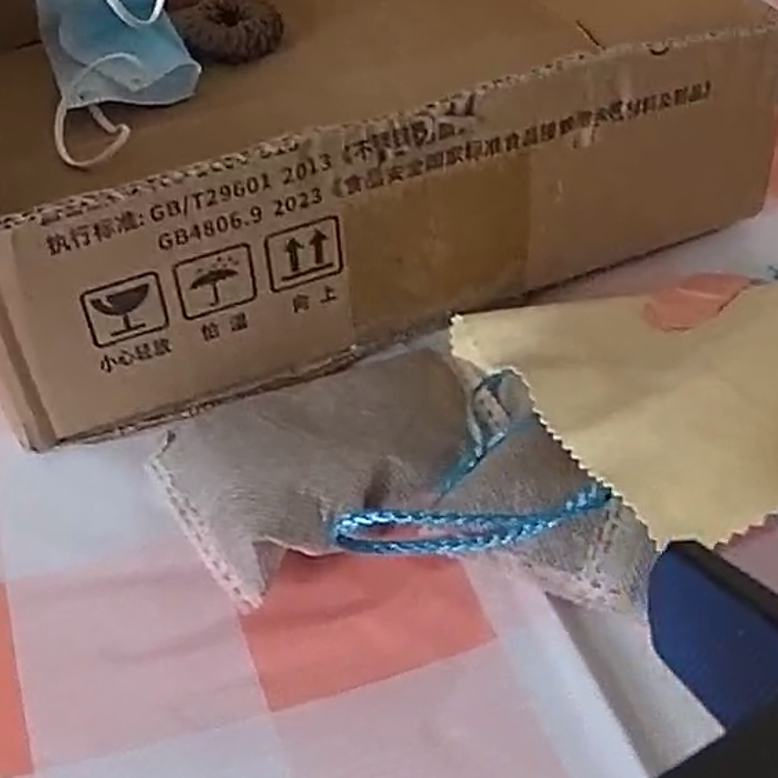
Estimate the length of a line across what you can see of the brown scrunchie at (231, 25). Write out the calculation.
Physical size: about 4.0 cm
Edges: (187, 41), (281, 17)
Size in pixels = sqrt((281 - 187)^2 + (41 - 17)^2) = 97 px
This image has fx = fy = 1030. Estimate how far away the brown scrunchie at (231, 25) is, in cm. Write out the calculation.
Distance from the camera = focal length * physical size / size in pixels = 1030 * 4.0 / 97 = 42.5 cm
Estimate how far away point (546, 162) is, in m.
0.273
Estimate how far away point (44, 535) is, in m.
0.257
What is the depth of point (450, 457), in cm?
24.7
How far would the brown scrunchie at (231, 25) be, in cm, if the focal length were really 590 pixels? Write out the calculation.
Distance from the camera = focal length * physical size / size in pixels = 590 * 4.0 / 97 = 24.3 cm
